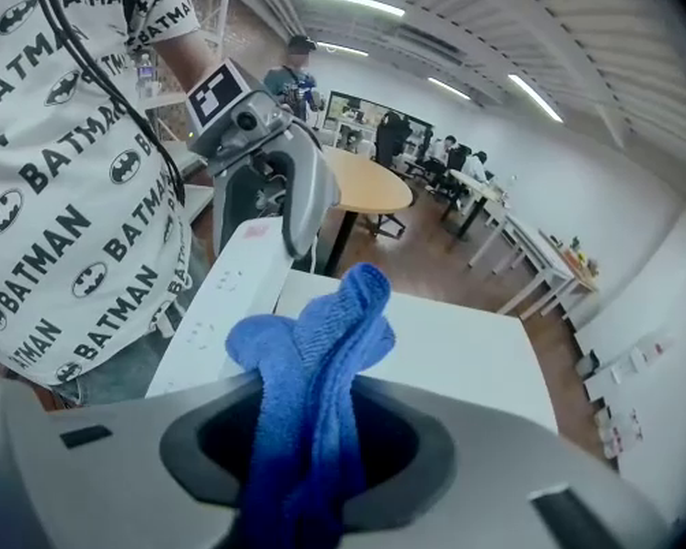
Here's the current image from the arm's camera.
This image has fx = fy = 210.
### Checking: how far is the surface at column 364, row 346 from the surface at column 463, row 219? Measure in m. Digits only.
4.544

### Checking: how far is the strip located at column 223, row 306 from the surface at column 174, row 221? Measure in m. Digits only.
0.188

### Checking: how far is the cloth located at column 313, row 373 from the surface at column 413, row 118? Measure in m. Digits only.
6.274

### Checking: how far is the surface at column 427, row 156 from the surface at column 372, row 257? Measure in m. Digits only.
3.542

